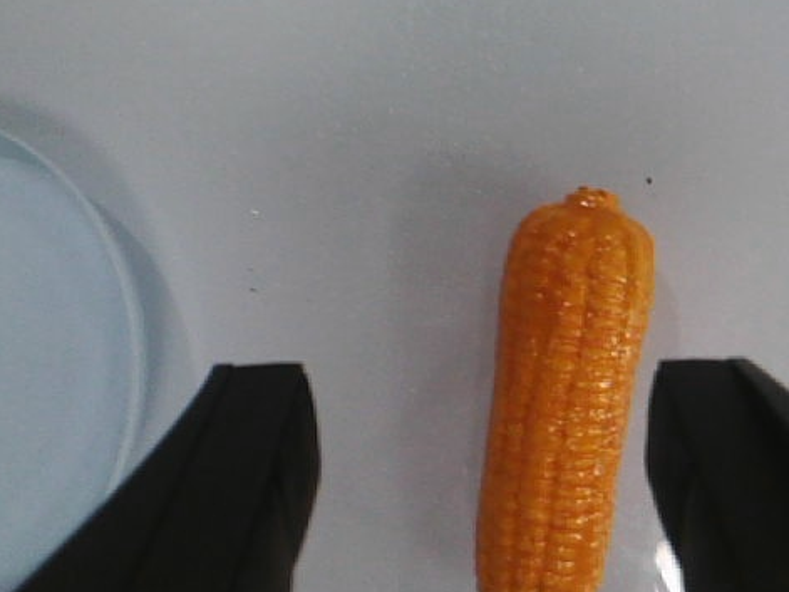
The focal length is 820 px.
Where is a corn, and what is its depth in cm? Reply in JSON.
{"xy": [577, 292], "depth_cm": 22.5}
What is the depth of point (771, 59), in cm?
27.1
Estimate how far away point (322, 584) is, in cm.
28.0
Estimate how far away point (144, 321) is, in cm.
29.6
